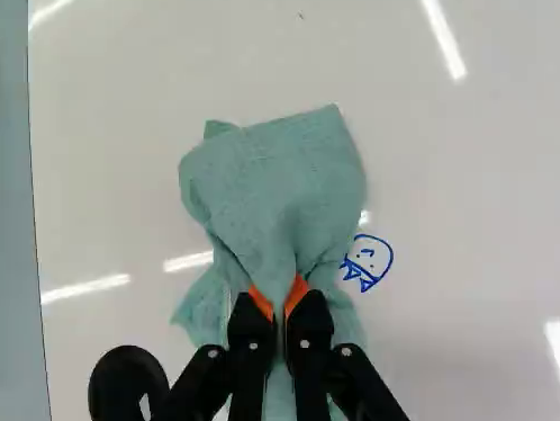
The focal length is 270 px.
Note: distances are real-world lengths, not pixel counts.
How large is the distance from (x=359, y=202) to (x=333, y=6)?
186 mm

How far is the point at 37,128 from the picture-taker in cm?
32.8

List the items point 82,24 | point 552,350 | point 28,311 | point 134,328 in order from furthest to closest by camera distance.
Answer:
point 28,311, point 82,24, point 134,328, point 552,350

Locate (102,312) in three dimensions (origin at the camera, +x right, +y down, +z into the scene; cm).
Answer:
(-17.3, 9.9, 25.1)

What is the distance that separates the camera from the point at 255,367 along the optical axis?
0.111 m

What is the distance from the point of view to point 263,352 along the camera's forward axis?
11.9 cm

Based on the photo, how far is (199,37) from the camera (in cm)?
29.3

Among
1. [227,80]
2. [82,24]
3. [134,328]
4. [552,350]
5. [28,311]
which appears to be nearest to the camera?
[552,350]

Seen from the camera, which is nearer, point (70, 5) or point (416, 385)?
point (416, 385)

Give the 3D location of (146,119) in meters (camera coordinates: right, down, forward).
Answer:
(-0.139, -0.093, 0.287)

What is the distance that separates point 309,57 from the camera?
0.839ft

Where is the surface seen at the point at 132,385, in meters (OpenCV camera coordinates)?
(-0.133, 0.158, 0.225)

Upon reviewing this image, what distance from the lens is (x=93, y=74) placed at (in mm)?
322

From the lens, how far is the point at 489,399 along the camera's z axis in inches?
6.46

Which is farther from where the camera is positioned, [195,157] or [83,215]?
[83,215]

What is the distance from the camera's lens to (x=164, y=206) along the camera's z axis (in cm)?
25.9

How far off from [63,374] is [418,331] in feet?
1.080

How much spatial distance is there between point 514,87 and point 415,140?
0.078 m

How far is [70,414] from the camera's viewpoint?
0.235 metres

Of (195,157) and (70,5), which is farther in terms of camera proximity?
(70,5)

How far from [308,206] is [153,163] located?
0.550 feet

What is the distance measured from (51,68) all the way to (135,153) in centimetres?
19.4

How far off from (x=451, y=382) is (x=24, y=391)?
1793mm
